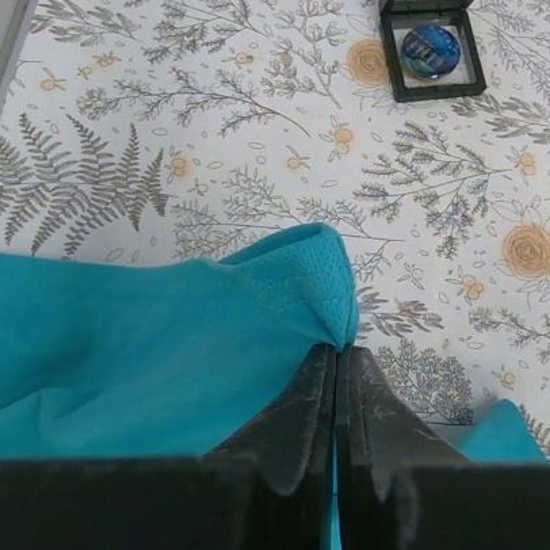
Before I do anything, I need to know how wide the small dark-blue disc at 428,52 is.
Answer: Around 44 mm
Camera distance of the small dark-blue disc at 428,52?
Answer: Around 427 mm
